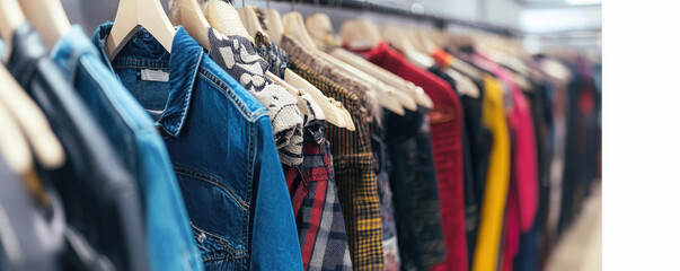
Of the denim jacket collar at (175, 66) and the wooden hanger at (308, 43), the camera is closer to the denim jacket collar.
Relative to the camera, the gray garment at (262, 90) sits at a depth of 104 cm.
